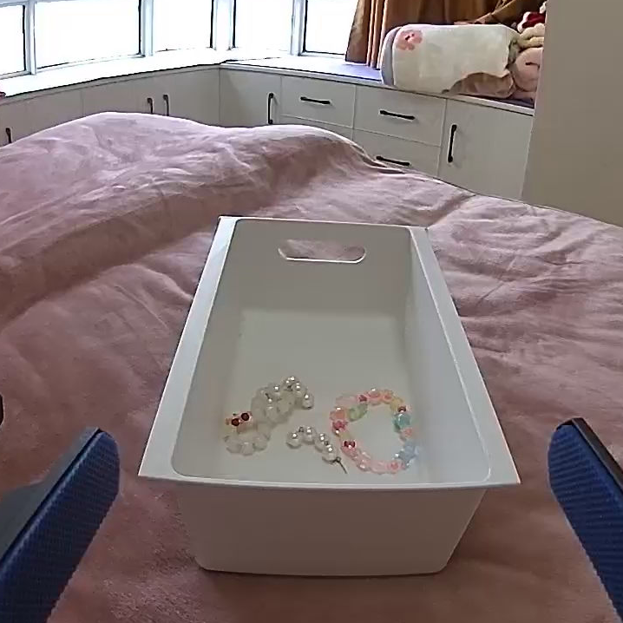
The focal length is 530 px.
The white rectangular bin @ [377, 320] measures 182 millimetres across.
From the viewpoint of this photo, the pink bedspread @ [39, 270] is 500 millimetres away.
